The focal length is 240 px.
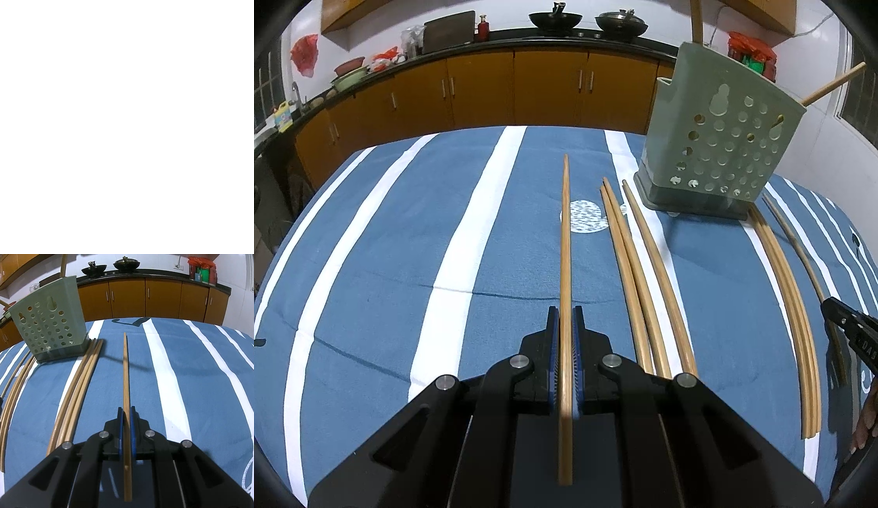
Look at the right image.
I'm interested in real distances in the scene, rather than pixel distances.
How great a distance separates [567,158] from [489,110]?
48.20 inches

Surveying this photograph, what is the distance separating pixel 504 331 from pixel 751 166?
0.23 meters

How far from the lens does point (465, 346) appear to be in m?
0.12

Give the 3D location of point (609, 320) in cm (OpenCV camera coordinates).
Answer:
(2.6, 3.8, 13.2)

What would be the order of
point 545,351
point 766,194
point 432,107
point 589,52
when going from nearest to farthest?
point 545,351
point 766,194
point 589,52
point 432,107

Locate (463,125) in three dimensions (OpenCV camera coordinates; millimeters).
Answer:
(-610, -762, 1193)

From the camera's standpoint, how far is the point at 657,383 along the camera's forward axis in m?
0.07

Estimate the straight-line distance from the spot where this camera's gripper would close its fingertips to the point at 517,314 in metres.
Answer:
0.03

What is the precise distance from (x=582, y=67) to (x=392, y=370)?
135.4cm

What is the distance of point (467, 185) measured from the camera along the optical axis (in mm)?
204

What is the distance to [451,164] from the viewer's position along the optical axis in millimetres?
226

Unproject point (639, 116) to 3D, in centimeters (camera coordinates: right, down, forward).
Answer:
(42.9, -78.9, 117.7)

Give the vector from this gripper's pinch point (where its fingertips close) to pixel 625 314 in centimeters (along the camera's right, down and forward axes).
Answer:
(3.6, 0.1, 0.5)

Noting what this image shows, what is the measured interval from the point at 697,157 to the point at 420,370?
0.775ft

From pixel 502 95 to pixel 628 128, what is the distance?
739 millimetres

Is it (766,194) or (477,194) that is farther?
(766,194)

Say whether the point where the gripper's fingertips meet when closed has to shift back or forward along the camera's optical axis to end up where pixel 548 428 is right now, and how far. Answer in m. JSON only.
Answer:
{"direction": "back", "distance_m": 0.037}

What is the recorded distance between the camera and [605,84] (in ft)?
3.41

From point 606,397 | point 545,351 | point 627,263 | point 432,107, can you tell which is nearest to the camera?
point 606,397

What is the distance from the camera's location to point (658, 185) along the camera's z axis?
183 millimetres

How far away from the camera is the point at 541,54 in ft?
2.98

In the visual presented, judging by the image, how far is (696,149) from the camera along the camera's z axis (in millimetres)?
152

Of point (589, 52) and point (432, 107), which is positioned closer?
point (589, 52)

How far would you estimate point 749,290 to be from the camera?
5.84 inches

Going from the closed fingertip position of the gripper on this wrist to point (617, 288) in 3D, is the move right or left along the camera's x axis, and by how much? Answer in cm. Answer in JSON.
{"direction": "right", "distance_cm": 3.3}

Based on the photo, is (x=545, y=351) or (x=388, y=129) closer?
(x=545, y=351)
